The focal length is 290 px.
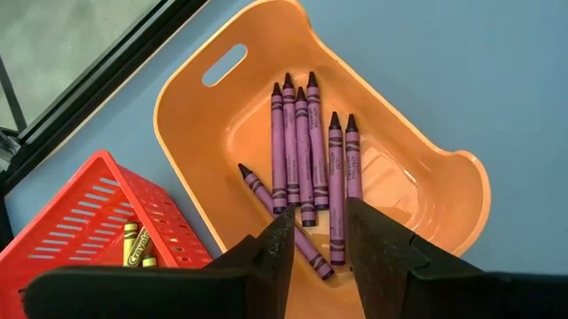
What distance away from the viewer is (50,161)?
0.270 meters

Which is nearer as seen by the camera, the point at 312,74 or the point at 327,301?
the point at 327,301

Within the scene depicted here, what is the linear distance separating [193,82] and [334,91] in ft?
0.290

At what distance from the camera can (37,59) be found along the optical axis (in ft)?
5.749

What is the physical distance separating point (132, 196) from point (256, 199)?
73 millimetres

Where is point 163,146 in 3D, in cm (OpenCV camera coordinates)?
(-6.5, -0.8, 15.2)

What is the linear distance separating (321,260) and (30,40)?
8.183 feet

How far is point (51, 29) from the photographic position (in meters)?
1.779

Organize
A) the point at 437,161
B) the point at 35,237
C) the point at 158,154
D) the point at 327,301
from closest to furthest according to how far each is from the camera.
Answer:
the point at 437,161 < the point at 327,301 < the point at 35,237 < the point at 158,154

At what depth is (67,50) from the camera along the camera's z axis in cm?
167.8

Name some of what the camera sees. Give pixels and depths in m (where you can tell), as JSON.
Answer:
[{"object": "orange tray", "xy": [426, 230]}, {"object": "red tray", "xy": [84, 209], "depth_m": 0.191}]

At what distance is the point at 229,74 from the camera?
0.183 meters

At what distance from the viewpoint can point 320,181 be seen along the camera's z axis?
6.88 inches

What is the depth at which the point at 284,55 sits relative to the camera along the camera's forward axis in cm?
18.9

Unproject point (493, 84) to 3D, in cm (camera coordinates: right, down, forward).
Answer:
(12.2, -4.6, 16.7)

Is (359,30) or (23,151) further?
(23,151)

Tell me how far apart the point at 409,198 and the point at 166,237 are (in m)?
0.136

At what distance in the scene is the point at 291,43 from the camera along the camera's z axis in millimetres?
180
